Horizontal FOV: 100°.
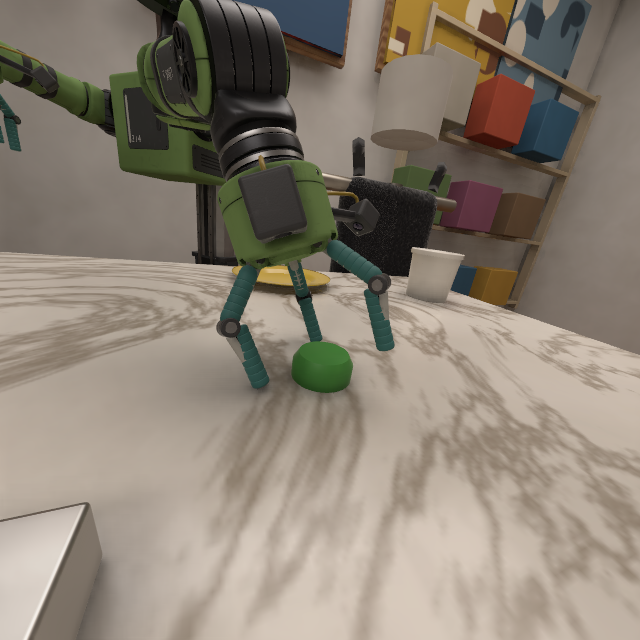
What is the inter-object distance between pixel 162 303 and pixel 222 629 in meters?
0.337

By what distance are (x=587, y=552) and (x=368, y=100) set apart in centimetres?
224.4

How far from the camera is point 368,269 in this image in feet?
0.611

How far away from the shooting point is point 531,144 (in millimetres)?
1961

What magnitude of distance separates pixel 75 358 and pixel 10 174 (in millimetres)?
1872

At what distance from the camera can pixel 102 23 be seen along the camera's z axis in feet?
4.024

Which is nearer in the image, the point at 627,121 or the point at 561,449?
the point at 561,449

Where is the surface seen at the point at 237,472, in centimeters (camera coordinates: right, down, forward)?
(-4.2, 7.8, 13.4)

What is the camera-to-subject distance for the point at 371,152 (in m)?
1.861

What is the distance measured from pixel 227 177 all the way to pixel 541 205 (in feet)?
9.425

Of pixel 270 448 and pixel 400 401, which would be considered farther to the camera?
pixel 400 401

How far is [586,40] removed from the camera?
83.87 inches

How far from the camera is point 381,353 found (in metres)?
0.287

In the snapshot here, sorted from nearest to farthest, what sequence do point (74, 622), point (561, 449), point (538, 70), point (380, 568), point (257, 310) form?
point (74, 622)
point (380, 568)
point (561, 449)
point (257, 310)
point (538, 70)

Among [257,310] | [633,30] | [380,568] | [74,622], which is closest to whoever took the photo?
[74,622]

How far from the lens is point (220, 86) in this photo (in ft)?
0.561

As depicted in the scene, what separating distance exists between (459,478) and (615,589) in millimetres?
62

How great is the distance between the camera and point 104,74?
128.6cm

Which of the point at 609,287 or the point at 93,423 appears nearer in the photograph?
the point at 93,423

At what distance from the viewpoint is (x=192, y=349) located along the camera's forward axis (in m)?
0.244

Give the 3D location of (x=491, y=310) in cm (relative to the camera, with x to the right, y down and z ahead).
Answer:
(35.4, -2.0, 54.5)

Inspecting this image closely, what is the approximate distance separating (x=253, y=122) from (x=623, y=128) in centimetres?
341.5

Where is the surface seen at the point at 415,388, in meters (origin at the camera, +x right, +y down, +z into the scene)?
(0.083, 0.059, 0.229)
